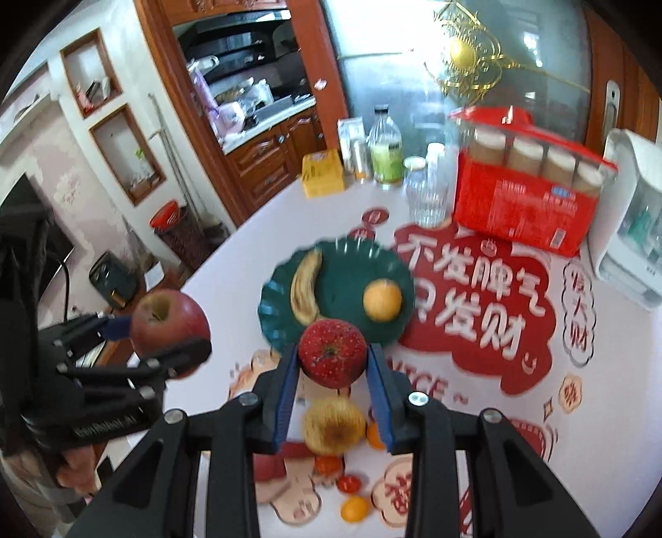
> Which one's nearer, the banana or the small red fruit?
the small red fruit
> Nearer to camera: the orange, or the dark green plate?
the orange
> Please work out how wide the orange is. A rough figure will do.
6 centimeters
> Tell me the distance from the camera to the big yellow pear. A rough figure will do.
24 centimeters
